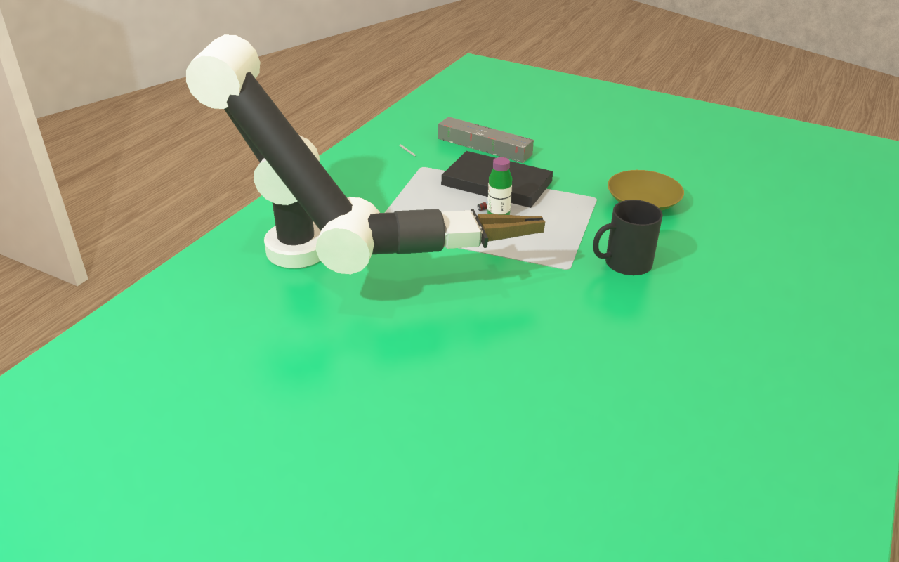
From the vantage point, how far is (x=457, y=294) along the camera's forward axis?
1.31 m

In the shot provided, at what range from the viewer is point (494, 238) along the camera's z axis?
4.147 ft

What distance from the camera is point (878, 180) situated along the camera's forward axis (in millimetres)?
1633

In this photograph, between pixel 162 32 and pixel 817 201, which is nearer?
pixel 817 201

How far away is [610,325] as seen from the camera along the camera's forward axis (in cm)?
124.7

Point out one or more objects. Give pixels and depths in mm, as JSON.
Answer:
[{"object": "mug", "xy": [630, 238], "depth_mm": 1314}]

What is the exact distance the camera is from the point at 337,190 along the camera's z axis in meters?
1.21

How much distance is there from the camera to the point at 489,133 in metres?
1.71

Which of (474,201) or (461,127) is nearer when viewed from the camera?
(474,201)

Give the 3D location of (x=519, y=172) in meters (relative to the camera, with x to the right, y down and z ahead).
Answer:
(0.141, -0.218, 1.590)

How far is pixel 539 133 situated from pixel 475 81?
33.0 centimetres

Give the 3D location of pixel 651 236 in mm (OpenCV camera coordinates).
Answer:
(336, -74, 1313)

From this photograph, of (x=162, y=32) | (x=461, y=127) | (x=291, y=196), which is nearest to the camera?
(x=291, y=196)

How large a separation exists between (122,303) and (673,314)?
2.918 feet

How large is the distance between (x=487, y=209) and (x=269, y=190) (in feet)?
1.39

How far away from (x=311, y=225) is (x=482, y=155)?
0.45m

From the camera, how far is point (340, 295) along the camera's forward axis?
1302mm

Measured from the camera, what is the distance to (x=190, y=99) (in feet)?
12.45
